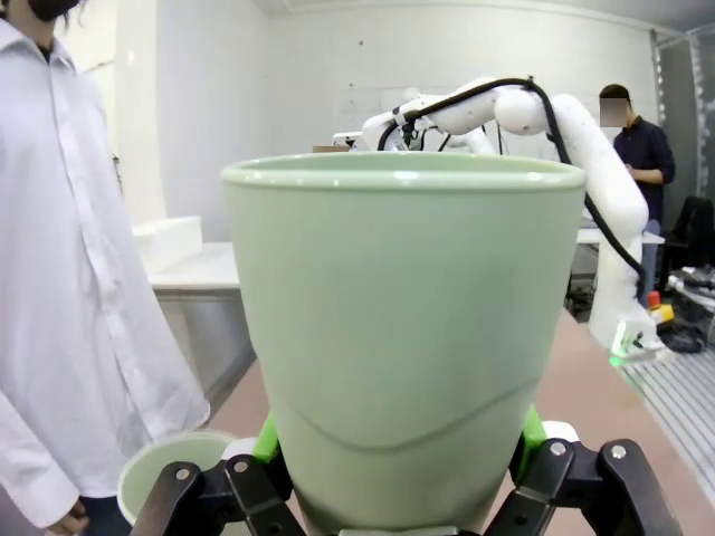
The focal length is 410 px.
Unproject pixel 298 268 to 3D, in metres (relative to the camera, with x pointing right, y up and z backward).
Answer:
(-0.009, 0.001, -0.064)

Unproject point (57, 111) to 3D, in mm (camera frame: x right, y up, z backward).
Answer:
(-428, 234, -428)

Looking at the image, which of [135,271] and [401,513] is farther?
[135,271]

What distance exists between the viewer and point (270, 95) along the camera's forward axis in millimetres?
3294

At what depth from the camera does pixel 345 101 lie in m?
3.35

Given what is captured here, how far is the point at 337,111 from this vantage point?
11.069ft

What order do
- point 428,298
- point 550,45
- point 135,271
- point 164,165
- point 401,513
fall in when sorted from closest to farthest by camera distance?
point 428,298 → point 401,513 → point 135,271 → point 164,165 → point 550,45

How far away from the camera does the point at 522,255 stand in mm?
61

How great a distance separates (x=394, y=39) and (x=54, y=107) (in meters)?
3.41

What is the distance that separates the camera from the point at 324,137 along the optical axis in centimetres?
342.7

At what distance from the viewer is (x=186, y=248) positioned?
1469 mm

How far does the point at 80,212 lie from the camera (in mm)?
476

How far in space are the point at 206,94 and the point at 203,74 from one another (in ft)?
0.41

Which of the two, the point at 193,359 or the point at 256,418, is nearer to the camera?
the point at 256,418

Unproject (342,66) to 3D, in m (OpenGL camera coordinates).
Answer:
(-0.144, 1.849, -3.267)

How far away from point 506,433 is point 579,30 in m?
4.29

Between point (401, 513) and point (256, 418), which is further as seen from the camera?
point (256, 418)

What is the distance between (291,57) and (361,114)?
83.1 cm

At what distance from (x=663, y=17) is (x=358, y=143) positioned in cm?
415.8

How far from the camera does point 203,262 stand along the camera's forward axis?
1399 millimetres

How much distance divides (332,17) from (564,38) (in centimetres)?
218.3

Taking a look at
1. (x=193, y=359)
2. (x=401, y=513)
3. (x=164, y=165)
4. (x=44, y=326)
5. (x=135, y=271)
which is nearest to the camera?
(x=401, y=513)

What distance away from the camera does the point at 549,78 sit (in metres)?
3.15
